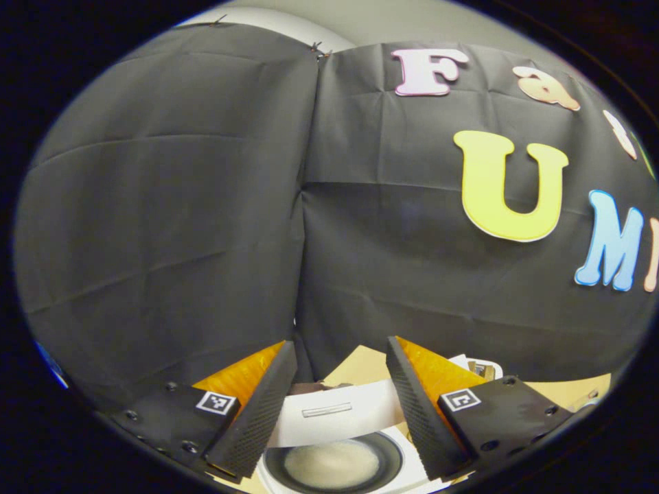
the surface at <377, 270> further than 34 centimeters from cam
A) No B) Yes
B)
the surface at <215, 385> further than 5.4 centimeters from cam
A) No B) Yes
B)
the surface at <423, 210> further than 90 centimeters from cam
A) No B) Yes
A)
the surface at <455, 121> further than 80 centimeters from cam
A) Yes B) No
B)
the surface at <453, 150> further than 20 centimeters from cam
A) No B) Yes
B)
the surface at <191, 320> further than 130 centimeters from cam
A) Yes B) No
B)
